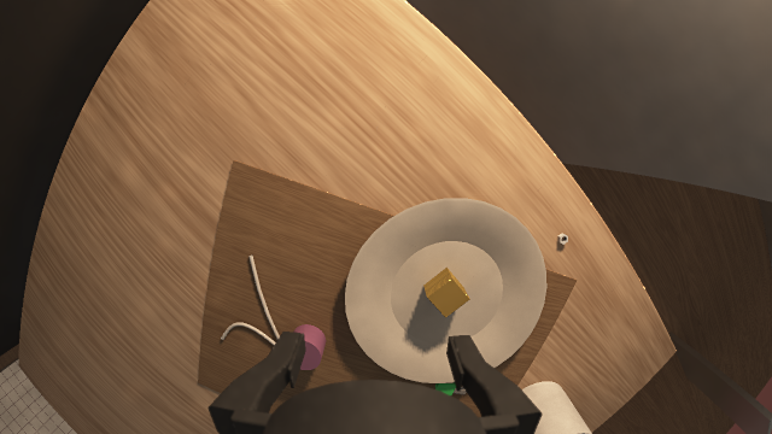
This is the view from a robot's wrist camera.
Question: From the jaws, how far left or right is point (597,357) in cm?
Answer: I'd say 27.7 cm right.

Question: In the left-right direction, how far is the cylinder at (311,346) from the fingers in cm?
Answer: Probably 6.4 cm left.

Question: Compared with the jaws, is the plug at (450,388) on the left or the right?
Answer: Right.

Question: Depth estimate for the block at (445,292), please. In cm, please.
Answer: About 28.6 cm.

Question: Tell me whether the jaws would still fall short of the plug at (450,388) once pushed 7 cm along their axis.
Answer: yes

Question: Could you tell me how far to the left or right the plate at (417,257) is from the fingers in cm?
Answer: That's 3.7 cm right.

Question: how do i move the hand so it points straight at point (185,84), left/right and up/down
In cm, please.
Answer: Adjust 19.4 cm left and 15.8 cm up.

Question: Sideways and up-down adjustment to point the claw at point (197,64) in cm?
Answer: 18.0 cm left and 17.8 cm up should do it.

